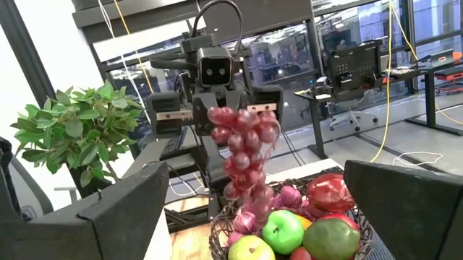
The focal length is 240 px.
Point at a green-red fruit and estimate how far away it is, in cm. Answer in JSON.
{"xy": [331, 238], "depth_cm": 34.3}
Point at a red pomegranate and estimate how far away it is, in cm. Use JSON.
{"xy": [328, 189], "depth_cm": 44.3}
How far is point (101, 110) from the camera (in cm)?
43.3
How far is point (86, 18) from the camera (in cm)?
303.7
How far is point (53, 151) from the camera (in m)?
0.434
